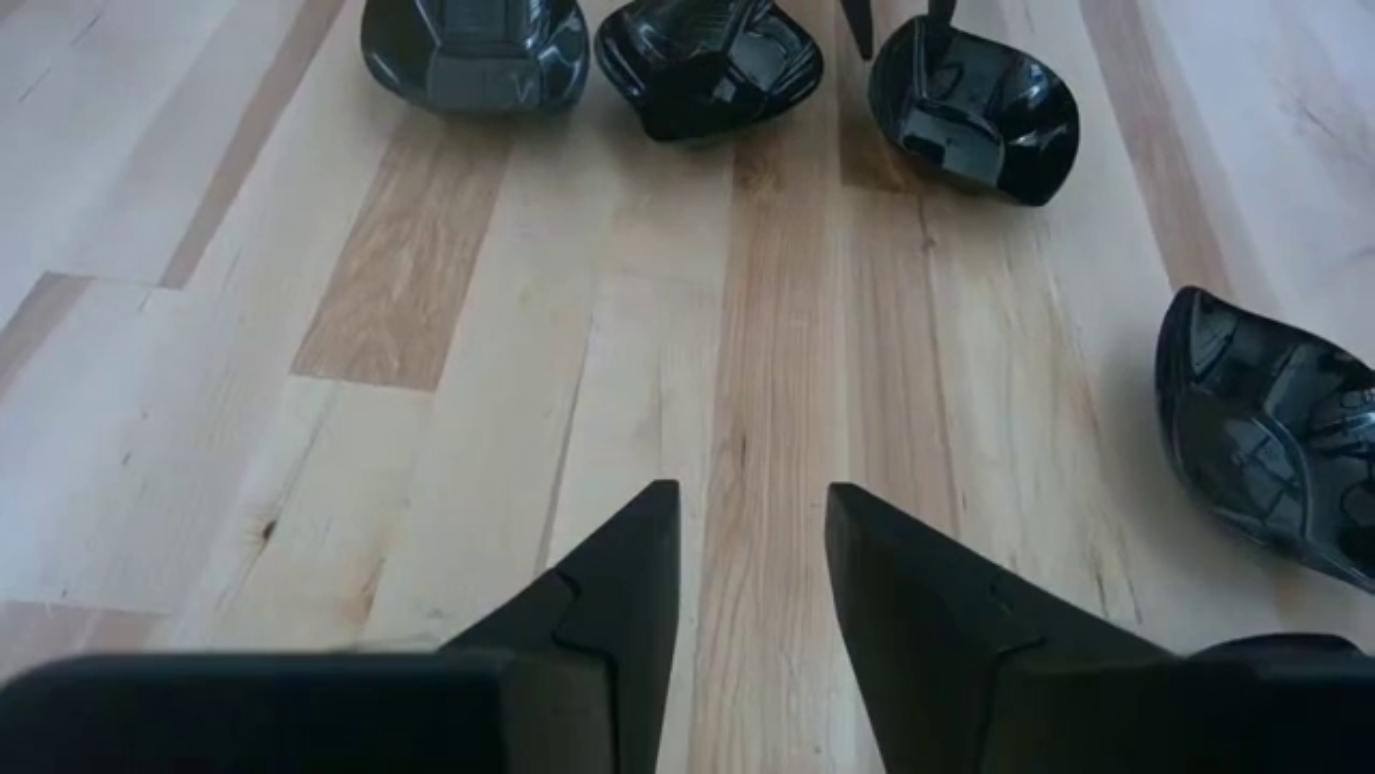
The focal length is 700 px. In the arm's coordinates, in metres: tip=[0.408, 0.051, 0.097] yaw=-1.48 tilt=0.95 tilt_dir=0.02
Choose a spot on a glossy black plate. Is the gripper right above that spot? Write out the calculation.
Glossy black plate: pixel (1262, 390)
Spot straight below the gripper: (691, 657)
Error right in the picture ≈ 0.180 m
Error up in the picture ≈ 0.080 m
Picture right, in the arm's axes = (cos(yaw), sin(yaw)) = (cos(-1.48), sin(-1.48)) = (0.091, -0.996)
Picture up, in the arm's axes = (-sin(yaw), cos(yaw)) = (0.996, 0.091)
Move = error right × picture right + error up × picture up = 0.180 × (0.091, -0.996) + 0.080 × (0.996, 0.091) = (0.096, -0.172) m
Target = tip + move = (0.408, 0.051) + (0.096, -0.172) = (0.504, -0.121) m
Distance to move = √(0.096² + (-0.172)²) = 0.197 m
Lined up (within 0.02 m)? 0.197 ≥ 0.02, so no
